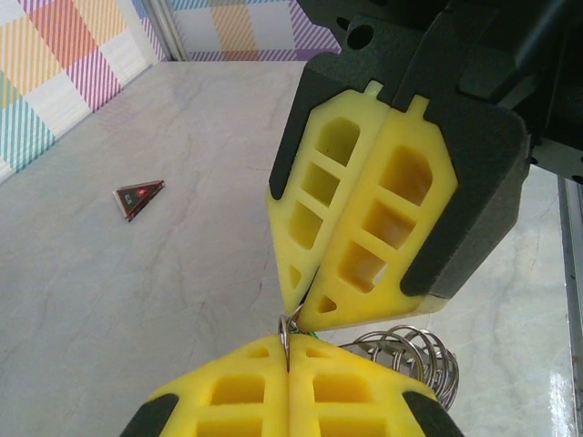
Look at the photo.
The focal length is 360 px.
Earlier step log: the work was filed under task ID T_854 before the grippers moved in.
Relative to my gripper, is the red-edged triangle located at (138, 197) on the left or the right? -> Going by the photo, left.
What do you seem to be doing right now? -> Handling metal rings with two grippers
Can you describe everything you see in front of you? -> Two yellow grippers with dark mounts meet over a pale, marble-patterned surface, with shiny metal rings and coiled wire where their tips come together. A small dark triangular object with red on it lies off to the left. Colourful checked and striped panels stand along the back.
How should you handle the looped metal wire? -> Grip it gently by one loop so that the thin wire doesn't bend or tangle.
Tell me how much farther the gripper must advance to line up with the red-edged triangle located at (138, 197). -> Approximately 13.4 inches.
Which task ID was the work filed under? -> T_854
